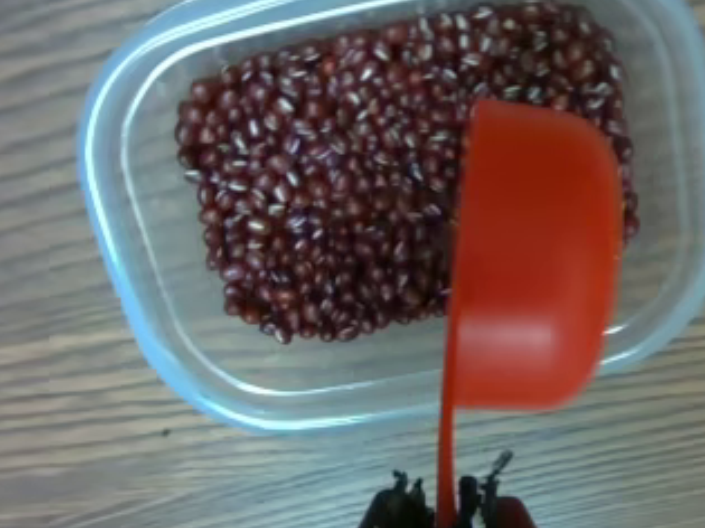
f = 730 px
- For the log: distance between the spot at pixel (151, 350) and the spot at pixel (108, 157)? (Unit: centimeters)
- I'd say 5cm.
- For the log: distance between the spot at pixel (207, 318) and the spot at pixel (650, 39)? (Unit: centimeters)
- I'd say 18cm.
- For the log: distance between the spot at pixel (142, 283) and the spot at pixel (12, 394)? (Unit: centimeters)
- I'd say 13cm.
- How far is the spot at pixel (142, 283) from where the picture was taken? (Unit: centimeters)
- It's 20cm away.
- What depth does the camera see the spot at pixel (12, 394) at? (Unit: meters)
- Roughly 0.30m from the viewpoint.
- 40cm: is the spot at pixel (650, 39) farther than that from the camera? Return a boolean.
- False
